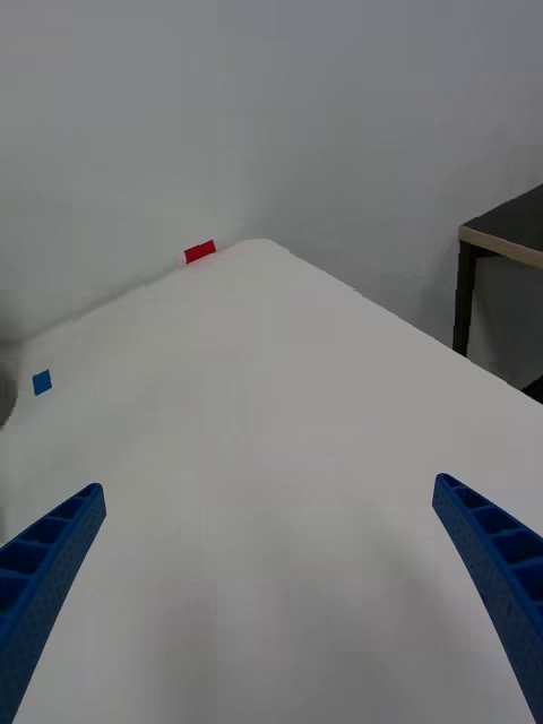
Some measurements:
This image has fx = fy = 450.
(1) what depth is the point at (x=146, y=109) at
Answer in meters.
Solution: 0.479
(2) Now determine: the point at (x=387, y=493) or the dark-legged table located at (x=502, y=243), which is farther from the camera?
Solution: dark-legged table located at (x=502, y=243)
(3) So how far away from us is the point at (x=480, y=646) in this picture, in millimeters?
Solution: 223
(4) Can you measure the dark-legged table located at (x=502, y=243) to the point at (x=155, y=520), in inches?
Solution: 29.2
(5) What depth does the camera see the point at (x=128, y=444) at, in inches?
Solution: 14.9
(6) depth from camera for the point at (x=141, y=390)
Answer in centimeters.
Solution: 42.6
